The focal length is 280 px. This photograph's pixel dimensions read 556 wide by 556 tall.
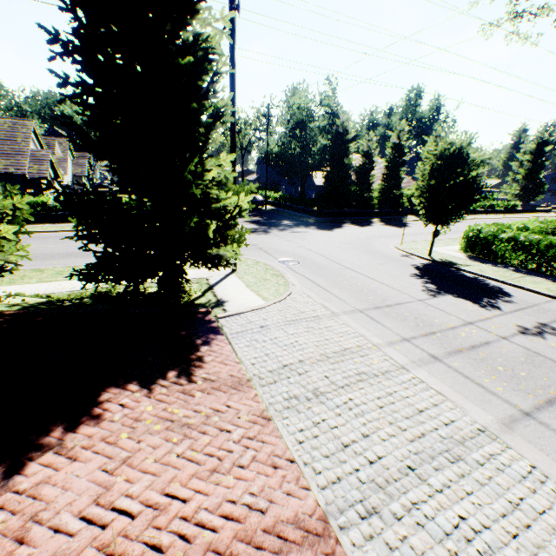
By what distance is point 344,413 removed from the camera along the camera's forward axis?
4.91 meters

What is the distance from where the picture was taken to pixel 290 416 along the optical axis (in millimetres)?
4855

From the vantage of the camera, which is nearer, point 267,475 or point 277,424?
point 267,475

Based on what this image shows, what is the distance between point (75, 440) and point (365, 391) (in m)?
4.76

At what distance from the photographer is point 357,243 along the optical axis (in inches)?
740

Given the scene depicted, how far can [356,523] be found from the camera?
11.1 ft

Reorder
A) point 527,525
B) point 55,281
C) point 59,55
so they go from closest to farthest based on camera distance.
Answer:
point 527,525, point 59,55, point 55,281

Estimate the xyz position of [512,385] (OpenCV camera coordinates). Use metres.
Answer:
(4.94, 2.27, 5.87)

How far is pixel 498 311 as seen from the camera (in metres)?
9.41

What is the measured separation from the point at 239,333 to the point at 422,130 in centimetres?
9215

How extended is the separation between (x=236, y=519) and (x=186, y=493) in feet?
2.24

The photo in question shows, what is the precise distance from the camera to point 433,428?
183 inches

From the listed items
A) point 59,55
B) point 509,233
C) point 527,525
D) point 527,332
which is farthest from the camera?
point 509,233

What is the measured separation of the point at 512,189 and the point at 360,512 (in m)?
86.0

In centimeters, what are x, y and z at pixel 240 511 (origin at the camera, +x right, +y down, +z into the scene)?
(-45, 279, 332)

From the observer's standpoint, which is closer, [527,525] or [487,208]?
[527,525]

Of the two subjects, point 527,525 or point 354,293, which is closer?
point 527,525

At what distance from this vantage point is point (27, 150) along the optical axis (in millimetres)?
22547

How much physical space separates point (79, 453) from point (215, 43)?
8.81 metres

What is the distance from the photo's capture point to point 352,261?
47.5ft

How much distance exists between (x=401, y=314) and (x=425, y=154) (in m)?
10.3

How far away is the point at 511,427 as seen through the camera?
189 inches

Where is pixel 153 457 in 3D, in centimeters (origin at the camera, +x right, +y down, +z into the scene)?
(-168, 242, 375)
